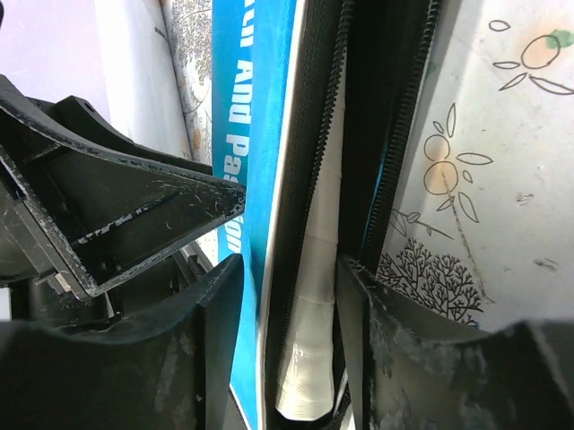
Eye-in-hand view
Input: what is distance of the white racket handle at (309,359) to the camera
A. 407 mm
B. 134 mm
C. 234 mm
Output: B.
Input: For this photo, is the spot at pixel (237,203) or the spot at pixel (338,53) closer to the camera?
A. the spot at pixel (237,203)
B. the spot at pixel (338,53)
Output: B.
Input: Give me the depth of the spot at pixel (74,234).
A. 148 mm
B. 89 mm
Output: A.
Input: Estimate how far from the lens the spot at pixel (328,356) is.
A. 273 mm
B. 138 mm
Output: B.
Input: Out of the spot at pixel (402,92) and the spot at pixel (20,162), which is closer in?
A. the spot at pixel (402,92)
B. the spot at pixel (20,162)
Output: A.
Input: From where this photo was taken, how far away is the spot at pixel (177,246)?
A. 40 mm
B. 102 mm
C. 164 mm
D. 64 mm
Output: C.
